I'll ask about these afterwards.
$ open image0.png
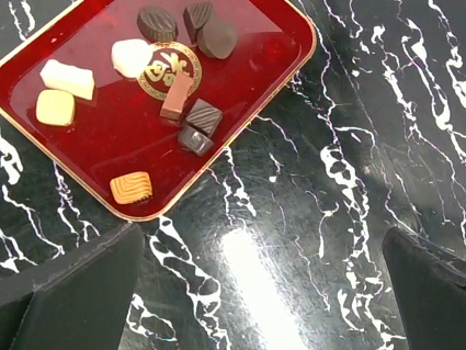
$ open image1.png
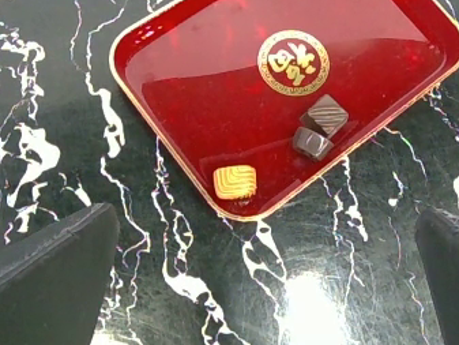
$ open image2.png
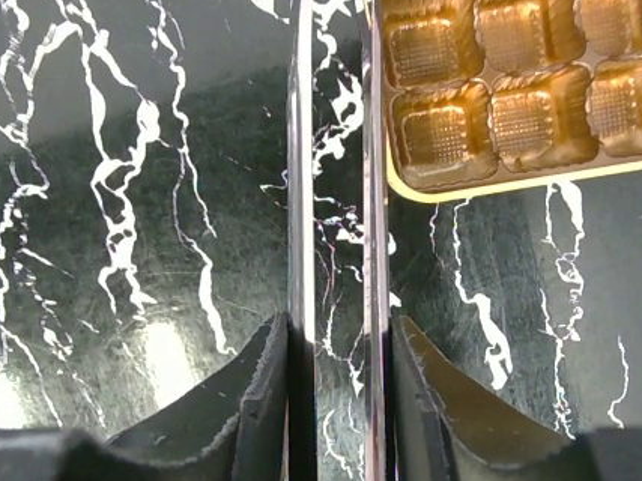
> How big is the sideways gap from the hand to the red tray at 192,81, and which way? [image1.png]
left: 60 mm
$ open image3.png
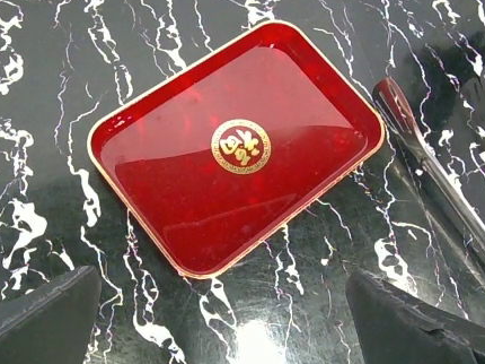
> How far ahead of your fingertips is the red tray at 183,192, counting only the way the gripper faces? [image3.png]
roughly 190 mm
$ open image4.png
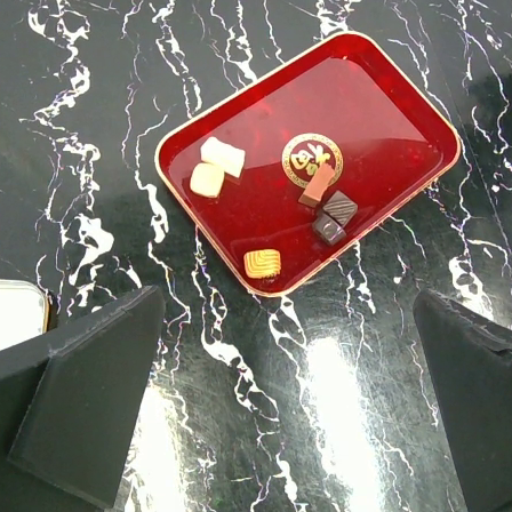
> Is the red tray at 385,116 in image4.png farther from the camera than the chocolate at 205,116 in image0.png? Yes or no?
yes
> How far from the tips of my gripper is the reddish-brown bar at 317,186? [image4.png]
roughly 235 mm
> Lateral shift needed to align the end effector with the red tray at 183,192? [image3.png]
left: 40 mm
